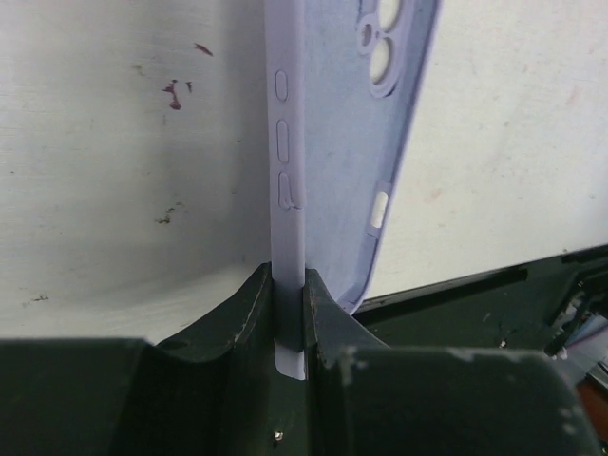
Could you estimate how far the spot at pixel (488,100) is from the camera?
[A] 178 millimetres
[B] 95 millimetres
A

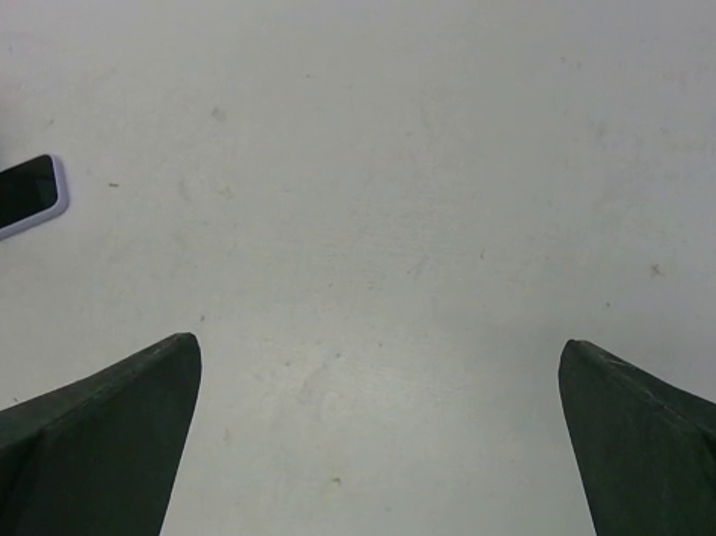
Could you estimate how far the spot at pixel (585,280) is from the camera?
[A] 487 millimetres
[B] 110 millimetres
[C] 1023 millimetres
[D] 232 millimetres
A

